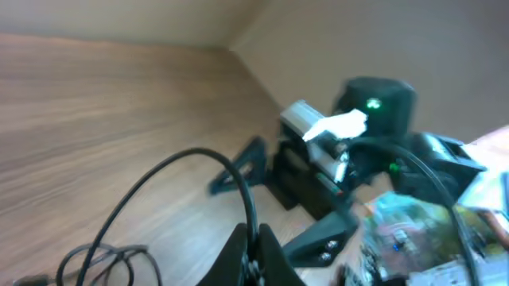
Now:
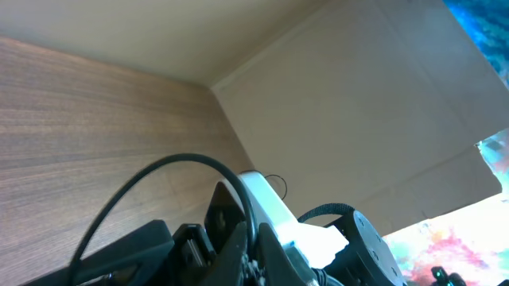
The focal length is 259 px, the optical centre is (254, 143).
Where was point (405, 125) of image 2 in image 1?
[448, 36]
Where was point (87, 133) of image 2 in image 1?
[130, 111]
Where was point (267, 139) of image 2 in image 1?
[298, 87]
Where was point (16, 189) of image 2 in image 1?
[87, 167]
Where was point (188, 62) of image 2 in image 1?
[203, 25]
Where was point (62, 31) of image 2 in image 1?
[80, 19]
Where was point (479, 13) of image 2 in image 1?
out of view
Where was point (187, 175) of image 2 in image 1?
[228, 135]
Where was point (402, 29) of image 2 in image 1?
out of view
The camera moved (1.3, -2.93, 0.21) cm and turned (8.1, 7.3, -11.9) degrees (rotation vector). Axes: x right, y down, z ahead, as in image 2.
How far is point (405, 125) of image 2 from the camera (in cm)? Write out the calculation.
In image 1: (448, 36)
Lens distortion: small
With the camera's turn undone = (448, 36) rotated by (-8.1, -7.3, 11.9) degrees = (407, 117)
Parallax in y = 117 − 125 = -8 px, too small to triangulate
Estimated depth ≈ 81.3 cm
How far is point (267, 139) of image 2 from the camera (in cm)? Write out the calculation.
In image 1: (298, 87)
Lens distortion: small
With the camera's turn undone = (298, 87) rotated by (-8.1, -7.3, 11.9) degrees = (271, 131)
Parallax in y = 131 − 139 = -8 px, too small to triangulate
Estimated depth ≈ 97.0 cm
